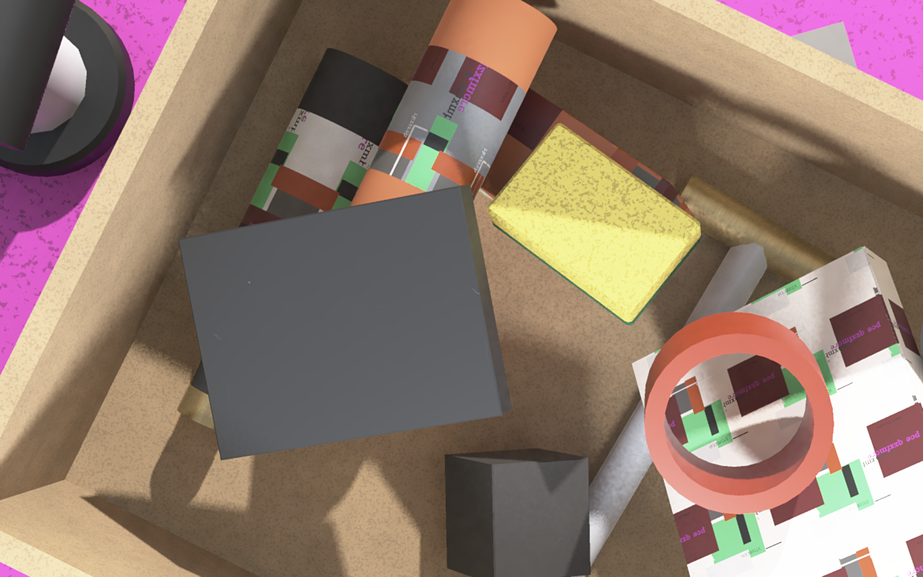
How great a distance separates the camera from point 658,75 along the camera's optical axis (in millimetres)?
1052

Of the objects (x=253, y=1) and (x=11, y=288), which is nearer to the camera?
(x=253, y=1)

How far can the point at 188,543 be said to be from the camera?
108.0 cm

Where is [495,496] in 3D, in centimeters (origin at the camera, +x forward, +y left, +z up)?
(100.0, -1.9, -11.6)

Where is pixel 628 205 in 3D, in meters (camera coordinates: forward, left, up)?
(0.954, -0.089, 0.044)

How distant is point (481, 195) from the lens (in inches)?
43.04

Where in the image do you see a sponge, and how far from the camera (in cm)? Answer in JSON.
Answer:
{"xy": [595, 223], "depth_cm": 95.4}

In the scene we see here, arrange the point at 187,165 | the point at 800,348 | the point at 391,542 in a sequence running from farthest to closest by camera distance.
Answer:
the point at 391,542 → the point at 187,165 → the point at 800,348

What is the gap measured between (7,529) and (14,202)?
281 mm

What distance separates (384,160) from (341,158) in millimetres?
76

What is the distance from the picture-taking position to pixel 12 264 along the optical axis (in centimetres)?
109.7

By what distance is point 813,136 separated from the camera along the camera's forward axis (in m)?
1.01

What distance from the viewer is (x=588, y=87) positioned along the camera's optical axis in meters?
1.09

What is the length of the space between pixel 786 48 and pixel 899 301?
0.18m

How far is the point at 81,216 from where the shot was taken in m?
0.88

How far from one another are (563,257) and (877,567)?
22.8 centimetres

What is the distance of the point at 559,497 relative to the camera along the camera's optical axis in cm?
101.8

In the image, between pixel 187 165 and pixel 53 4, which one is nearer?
pixel 53 4
